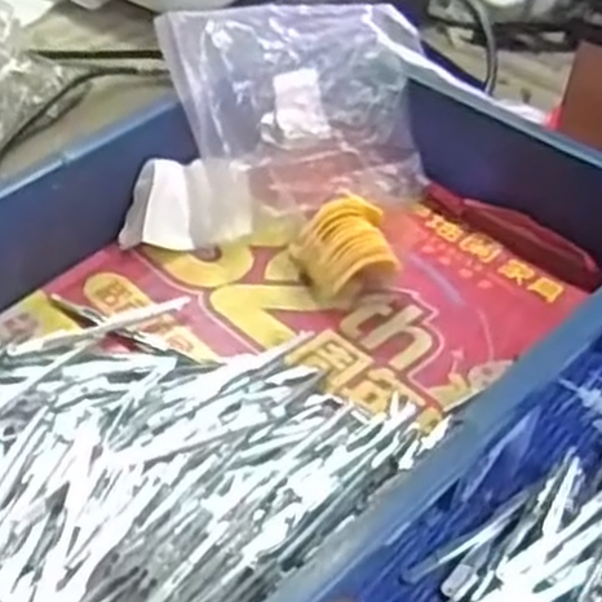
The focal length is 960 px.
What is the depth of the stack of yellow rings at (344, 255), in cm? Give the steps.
Opposite edges: (328, 200), (359, 295)
Real size ≈ 5.8 cm
Apparent size = √((359 - 328)² + (295 - 200)²) = 100 px
Distance from the camera = focal length × real size / apparent size = 960 × 5.8 / 100 = 55.7 cm
